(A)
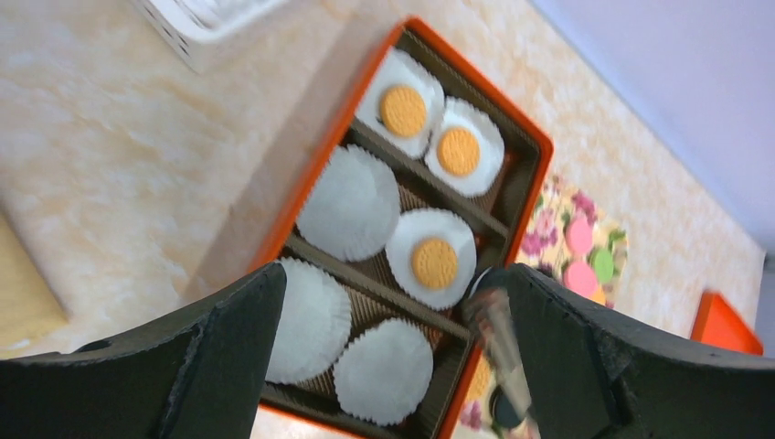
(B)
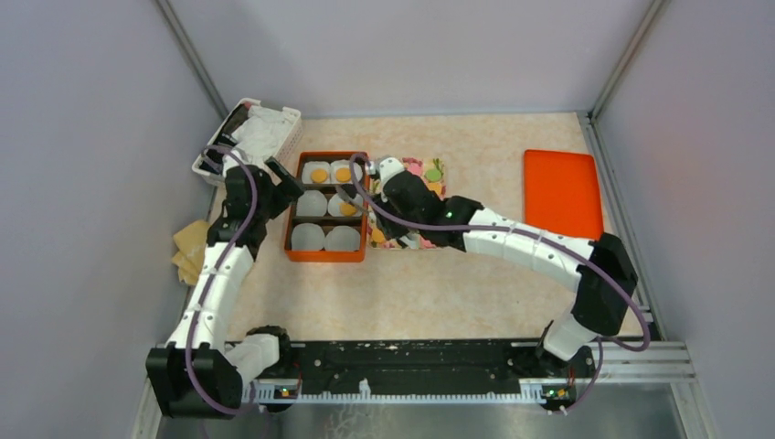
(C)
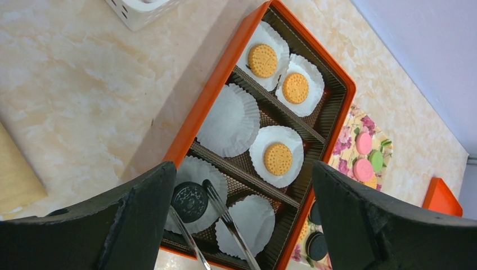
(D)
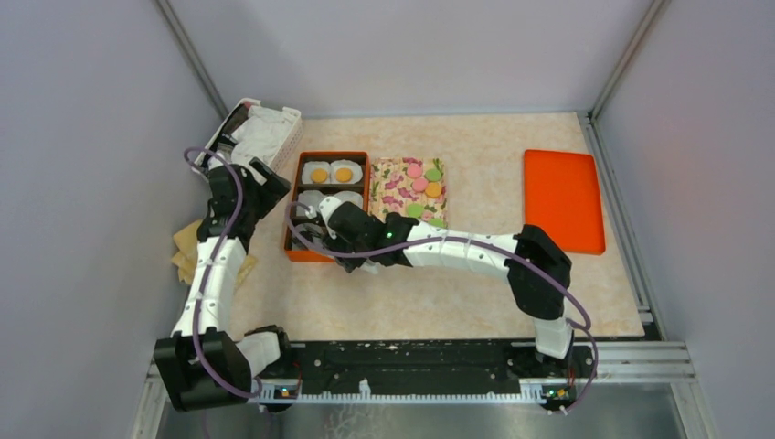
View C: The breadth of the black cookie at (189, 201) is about 4 centimetres.
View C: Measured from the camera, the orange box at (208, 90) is 29 centimetres away.
